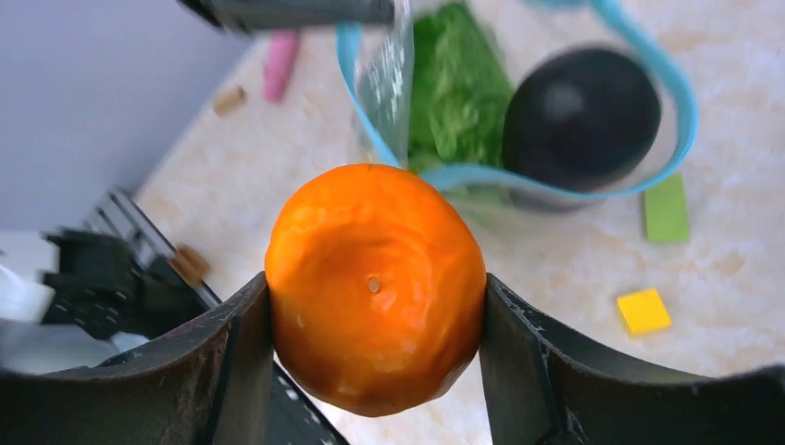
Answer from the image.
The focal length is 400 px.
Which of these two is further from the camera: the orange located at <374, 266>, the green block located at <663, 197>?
The green block.
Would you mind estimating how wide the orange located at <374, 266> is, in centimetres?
6.3 centimetres.
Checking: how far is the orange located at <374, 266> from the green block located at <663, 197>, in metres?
0.279 metres.
